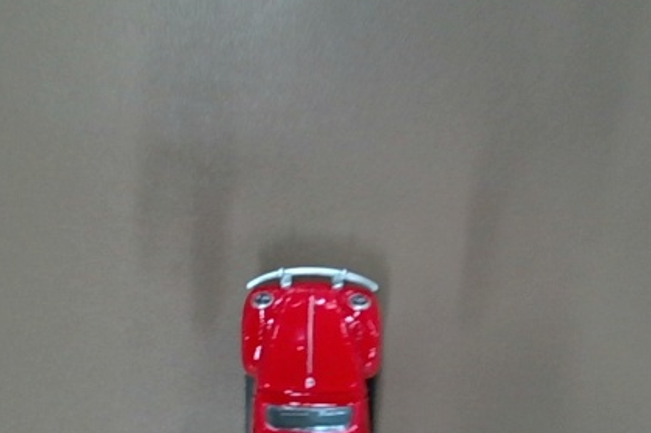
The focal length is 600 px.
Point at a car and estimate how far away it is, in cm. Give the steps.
Pixel: (311, 325)
Endpoints: (246, 431), (372, 432)
Apparent size = √((372 - 246)² + (432 - 431)²) = 126 px
Physical size ≈ 4.0 cm
Depth = focal length · physical size / apparent size = 600 · 4.0 / 126 = 19.0 cm
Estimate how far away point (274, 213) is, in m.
0.21
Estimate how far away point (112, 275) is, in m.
0.21
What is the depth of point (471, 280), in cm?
21.3
